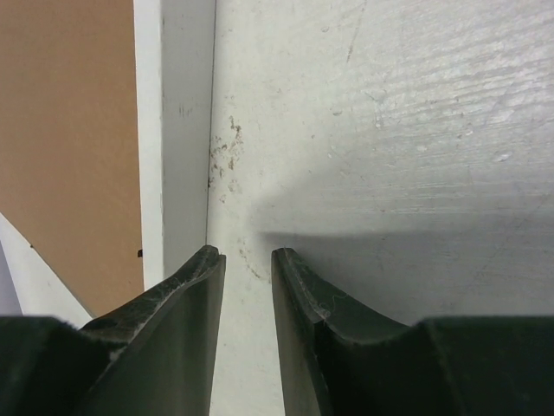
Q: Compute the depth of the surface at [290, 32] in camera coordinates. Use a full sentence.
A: The camera depth at the surface at [290, 32] is 12.5 centimetres.
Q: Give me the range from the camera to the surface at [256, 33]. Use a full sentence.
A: In this image, the depth of the surface at [256, 33] is roughly 13.5 centimetres.
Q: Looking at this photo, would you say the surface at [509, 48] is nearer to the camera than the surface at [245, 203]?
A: yes
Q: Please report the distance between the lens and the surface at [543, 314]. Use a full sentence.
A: The camera depth at the surface at [543, 314] is 9.7 centimetres.
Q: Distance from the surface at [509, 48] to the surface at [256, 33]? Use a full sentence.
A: The real-world distance between the surface at [256, 33] and the surface at [509, 48] is approximately 8.1 centimetres.
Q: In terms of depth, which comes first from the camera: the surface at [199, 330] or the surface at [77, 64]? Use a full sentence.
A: Of the surface at [199, 330] and the surface at [77, 64], nearest the camera position is the surface at [199, 330].
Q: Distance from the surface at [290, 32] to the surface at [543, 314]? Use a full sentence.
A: Taking depth into account, the surface at [543, 314] and the surface at [290, 32] are 10.9 centimetres apart.
